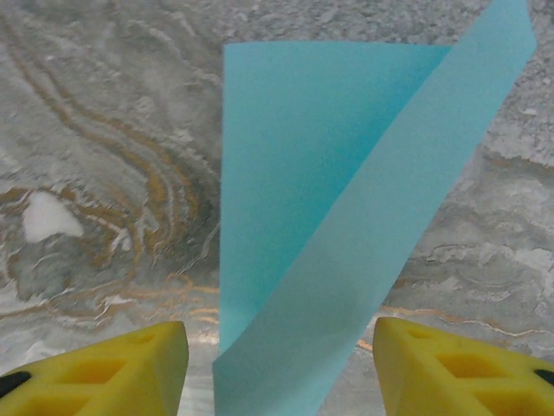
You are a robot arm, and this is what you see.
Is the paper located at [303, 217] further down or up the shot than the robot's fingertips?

Up.

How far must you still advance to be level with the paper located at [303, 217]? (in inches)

1.0 in forward.

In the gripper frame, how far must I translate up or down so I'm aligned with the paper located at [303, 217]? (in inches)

1.0 in up.

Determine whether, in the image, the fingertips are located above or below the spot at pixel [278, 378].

Above.

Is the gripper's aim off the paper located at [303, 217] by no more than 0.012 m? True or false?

false

